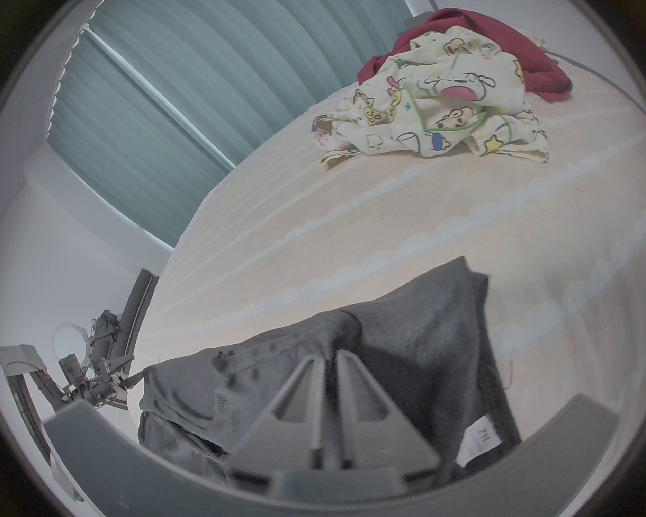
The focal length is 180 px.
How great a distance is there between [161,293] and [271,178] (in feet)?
2.154

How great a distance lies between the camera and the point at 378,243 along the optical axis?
0.454ft

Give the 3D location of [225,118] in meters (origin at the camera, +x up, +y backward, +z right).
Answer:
(1.048, -1.036, -0.734)

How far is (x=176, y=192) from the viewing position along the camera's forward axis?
143.3cm

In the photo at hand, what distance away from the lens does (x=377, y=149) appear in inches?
7.27

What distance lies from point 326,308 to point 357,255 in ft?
0.159

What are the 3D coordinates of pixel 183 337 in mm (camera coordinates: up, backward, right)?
(-145, -262, -258)

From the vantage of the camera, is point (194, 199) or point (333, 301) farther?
point (194, 199)

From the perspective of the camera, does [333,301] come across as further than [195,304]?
No

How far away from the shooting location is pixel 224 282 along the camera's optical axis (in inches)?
10.13

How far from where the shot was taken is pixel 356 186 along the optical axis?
192 mm

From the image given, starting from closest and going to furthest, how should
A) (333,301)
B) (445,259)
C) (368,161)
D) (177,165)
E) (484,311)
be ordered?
(484,311)
(445,259)
(333,301)
(368,161)
(177,165)

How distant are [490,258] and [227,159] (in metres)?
1.729

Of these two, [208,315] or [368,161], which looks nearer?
[368,161]

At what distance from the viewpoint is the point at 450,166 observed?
0.133 meters

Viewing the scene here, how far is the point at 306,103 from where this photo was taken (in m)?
1.039

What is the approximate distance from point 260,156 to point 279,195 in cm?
56.4

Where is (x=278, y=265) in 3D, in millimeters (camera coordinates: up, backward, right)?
(-8, -196, -49)

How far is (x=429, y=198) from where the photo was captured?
13.1 cm

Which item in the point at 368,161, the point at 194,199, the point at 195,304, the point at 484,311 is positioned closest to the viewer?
the point at 484,311

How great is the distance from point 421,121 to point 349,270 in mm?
155

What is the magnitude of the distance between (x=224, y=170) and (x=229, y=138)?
0.295 m

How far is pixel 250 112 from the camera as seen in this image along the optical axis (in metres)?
1.040
